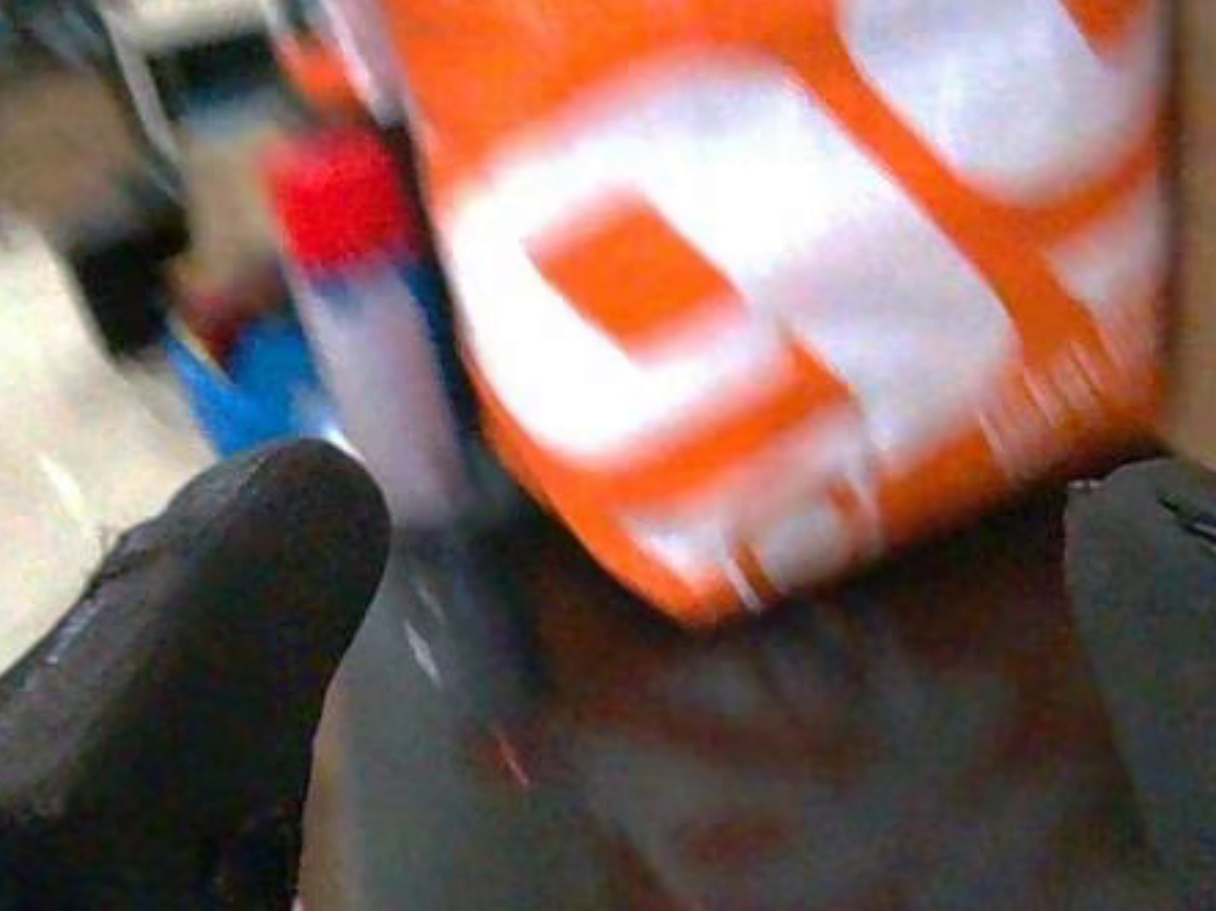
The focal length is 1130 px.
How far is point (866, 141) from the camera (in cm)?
40.8
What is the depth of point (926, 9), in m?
0.39
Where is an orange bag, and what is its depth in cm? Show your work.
Location: (783, 58)
Endpoints: (434, 196), (1159, 190)
Apparent size = √((1159 − 434)² + (196 − 190)²) = 725 px
Physical size ≈ 27.4 cm
Distance from the camera = focal length × physical size / apparent size = 1130 × 27.4 / 725 = 42.7 cm
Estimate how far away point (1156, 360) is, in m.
0.46
